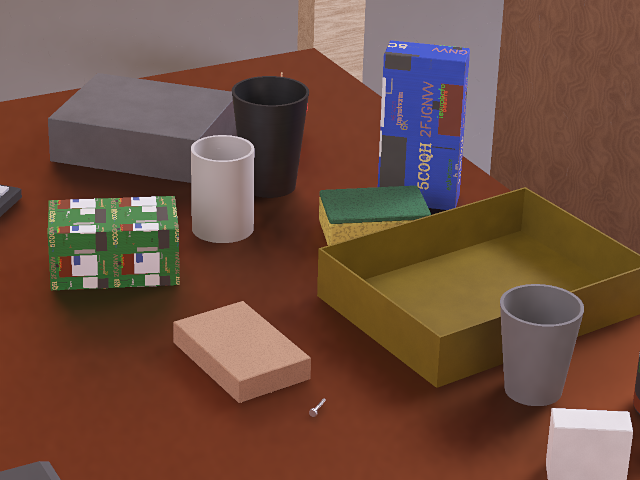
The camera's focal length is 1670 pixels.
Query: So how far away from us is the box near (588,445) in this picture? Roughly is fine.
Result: About 4 feet from the camera.
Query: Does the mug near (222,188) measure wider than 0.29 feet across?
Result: No.
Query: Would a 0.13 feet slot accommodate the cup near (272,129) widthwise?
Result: No.
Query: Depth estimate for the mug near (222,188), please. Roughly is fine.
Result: Estimated at 6 feet.
